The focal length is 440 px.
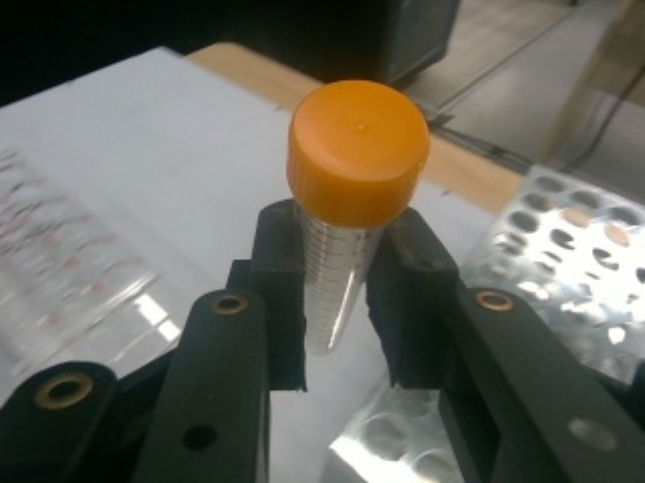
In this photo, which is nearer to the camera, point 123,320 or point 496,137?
point 123,320

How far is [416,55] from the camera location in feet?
5.726

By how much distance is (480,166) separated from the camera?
0.461m

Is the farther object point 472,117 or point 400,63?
point 472,117

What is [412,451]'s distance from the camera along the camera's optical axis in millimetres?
175

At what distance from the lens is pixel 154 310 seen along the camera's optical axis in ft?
0.935

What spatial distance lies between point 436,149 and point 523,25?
8.464ft

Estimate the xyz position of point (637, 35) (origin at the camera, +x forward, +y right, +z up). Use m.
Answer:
(1.158, 0.811, 0.532)

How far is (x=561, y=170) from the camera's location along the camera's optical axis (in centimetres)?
157.4

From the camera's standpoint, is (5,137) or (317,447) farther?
(5,137)

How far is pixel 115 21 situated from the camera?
2.970ft

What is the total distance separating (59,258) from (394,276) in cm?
21.0

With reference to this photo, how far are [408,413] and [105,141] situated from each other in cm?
36.6

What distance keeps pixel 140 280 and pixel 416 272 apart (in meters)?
0.181

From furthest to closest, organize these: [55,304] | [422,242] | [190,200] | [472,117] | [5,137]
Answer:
[472,117] > [5,137] > [190,200] > [55,304] > [422,242]

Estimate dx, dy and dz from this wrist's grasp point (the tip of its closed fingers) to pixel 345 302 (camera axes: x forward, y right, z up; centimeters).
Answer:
(-1.0, 0.1, -0.6)

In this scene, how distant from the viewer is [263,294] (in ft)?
0.249

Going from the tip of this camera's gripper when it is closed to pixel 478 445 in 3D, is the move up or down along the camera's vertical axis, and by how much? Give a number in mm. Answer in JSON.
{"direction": "down", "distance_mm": 23}

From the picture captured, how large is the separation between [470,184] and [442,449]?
312 millimetres

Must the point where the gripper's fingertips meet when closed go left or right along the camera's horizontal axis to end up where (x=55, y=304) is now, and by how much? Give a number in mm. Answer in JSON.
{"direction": "left", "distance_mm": 134}

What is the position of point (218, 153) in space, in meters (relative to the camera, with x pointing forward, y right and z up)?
(0.405, -0.097, 0.082)

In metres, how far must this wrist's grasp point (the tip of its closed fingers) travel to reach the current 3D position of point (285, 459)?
0.167

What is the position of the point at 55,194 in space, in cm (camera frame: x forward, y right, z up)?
(25.7, -16.2, 2.9)

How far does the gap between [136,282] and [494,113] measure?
1.918 m

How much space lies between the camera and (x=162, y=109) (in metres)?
0.445

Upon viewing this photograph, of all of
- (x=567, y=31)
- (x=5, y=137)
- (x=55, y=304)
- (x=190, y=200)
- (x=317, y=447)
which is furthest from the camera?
(x=567, y=31)

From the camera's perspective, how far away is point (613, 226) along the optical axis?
0.273m
